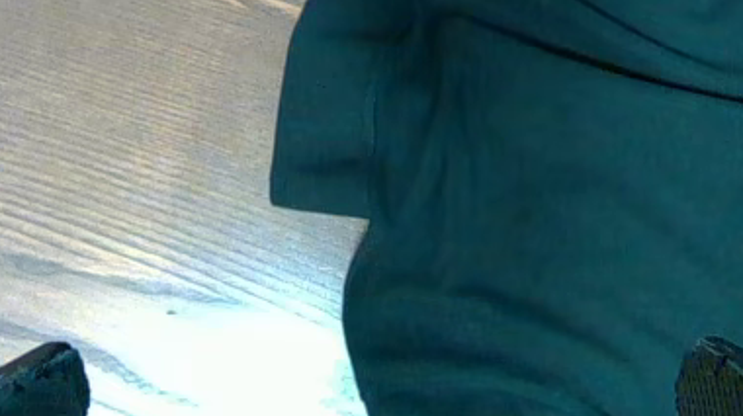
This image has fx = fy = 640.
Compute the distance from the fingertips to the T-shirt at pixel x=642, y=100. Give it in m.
Approximately 0.365 m.
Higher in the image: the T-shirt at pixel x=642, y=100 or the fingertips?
The T-shirt at pixel x=642, y=100.
